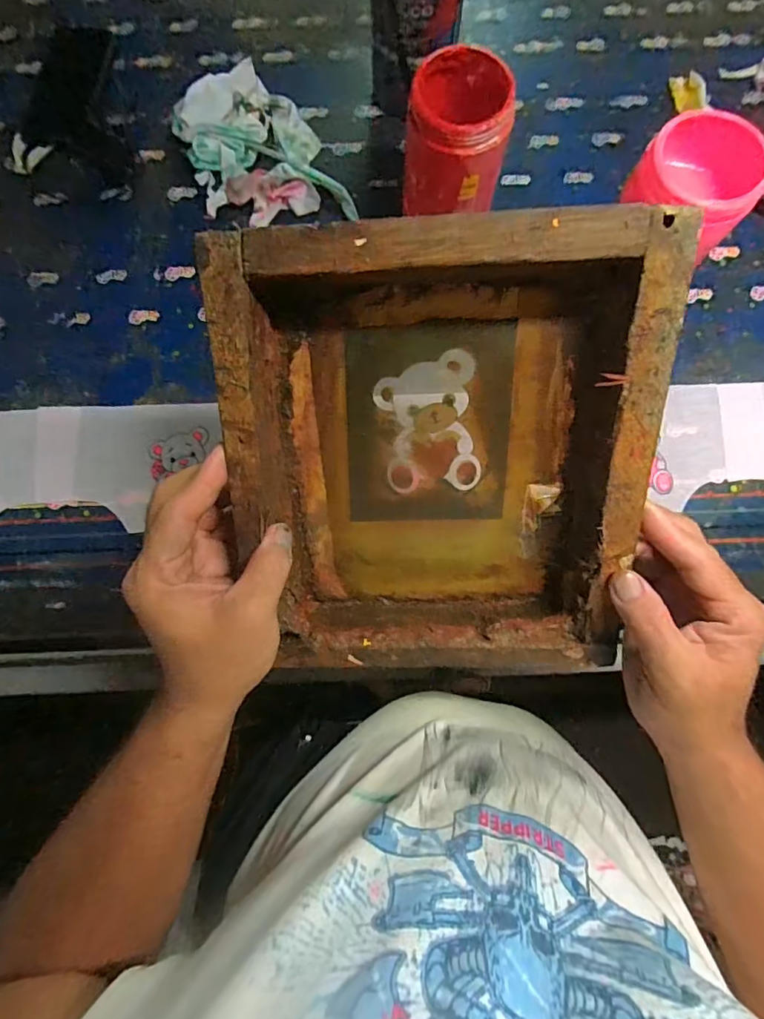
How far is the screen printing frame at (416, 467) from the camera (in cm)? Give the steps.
Opposite edges: (197, 268), (694, 268)
Actual size ~ 30.0 cm
Size in the image = 694 - 197 = 497 px
Focal length ~ 490 px
Distance from the camera = focal length * actual size / size in the image = 490 * 30.0 / 497 = 29.6 cm
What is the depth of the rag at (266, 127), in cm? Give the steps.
Opposite edges: (239, 62), (314, 214)
Actual size ~ 19.4 cm
Size in the image = sqrt((314 - 239)**2 + (214 - 62)**2) = 169 px
Distance from the camera = focal length * actual size / size in the image = 490 * 19.4 / 169 = 56.2 cm
